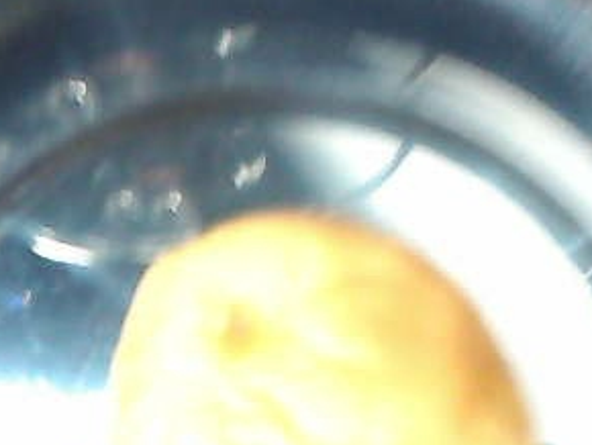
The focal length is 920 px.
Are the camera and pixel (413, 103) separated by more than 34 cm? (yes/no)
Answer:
no
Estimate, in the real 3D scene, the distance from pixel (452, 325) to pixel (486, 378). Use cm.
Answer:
0.7 cm
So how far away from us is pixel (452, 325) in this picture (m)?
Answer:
0.098 m
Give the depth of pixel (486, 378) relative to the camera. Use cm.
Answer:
9.6 cm
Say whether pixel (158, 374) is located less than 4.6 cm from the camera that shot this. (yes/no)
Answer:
no
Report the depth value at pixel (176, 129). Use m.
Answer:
0.148 m
